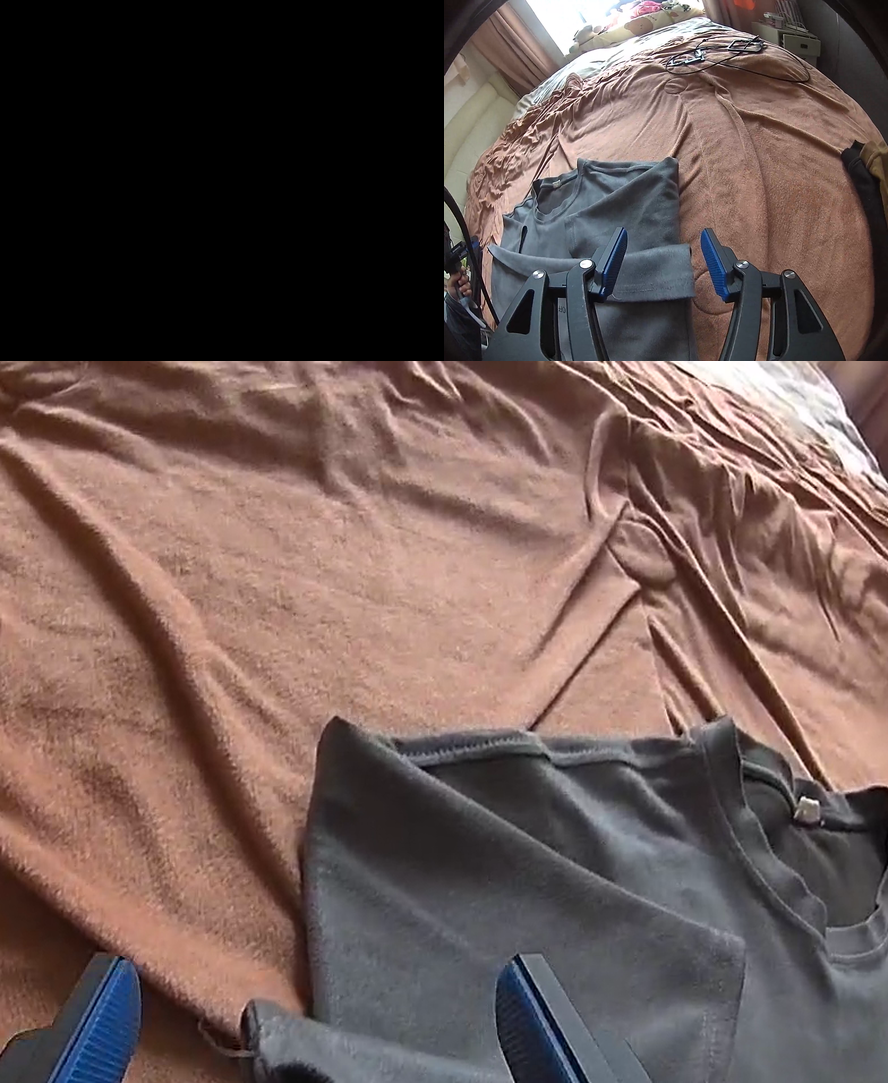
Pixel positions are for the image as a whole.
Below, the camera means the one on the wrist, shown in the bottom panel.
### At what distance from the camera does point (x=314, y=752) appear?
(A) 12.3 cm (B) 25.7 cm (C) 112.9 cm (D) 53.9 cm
B

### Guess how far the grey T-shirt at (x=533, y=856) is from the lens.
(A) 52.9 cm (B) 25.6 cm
B

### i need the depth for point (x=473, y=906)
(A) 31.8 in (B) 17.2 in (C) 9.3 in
C

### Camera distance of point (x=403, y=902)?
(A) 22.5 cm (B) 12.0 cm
A

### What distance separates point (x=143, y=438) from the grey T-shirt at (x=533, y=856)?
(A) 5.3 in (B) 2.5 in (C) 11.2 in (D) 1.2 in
C

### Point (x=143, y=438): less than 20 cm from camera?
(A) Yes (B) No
B

